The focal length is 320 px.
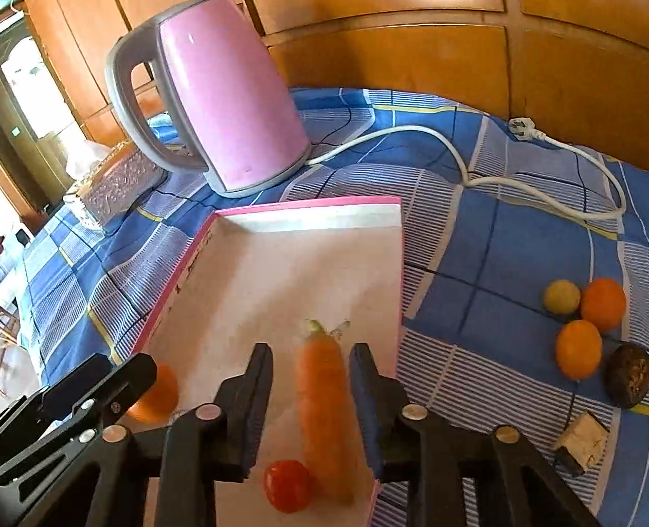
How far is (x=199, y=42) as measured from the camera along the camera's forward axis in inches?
9.28

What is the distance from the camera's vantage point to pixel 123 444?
0.189ft

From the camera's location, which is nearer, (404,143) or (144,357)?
(144,357)

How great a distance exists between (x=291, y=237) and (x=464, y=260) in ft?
0.487

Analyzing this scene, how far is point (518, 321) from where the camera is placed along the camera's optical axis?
18.4cm

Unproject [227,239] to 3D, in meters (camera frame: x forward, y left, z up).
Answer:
(0.304, 0.097, 0.024)

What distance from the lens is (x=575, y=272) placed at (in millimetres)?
188

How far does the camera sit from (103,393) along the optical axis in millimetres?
102

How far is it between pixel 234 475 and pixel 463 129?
15.56 inches

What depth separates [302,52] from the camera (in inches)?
16.23

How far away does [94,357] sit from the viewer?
148mm

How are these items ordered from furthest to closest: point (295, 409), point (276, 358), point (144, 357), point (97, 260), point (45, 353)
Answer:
1. point (97, 260)
2. point (45, 353)
3. point (276, 358)
4. point (295, 409)
5. point (144, 357)

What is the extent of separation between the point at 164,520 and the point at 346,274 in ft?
0.686

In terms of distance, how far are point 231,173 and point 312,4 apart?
281 millimetres

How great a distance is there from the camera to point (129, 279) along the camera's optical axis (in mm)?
321

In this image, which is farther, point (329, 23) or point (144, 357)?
point (329, 23)

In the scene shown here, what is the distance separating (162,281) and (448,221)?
27.7 centimetres

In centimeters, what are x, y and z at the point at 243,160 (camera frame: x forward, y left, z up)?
(32.6, 8.8, 11.3)

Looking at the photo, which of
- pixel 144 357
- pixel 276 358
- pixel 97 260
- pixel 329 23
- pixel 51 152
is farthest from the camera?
pixel 51 152

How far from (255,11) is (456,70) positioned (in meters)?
0.323

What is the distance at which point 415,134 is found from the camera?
35.9 cm

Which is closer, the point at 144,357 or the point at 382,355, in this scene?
the point at 144,357

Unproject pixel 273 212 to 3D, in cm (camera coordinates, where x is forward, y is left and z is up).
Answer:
(28.2, 4.6, 4.7)
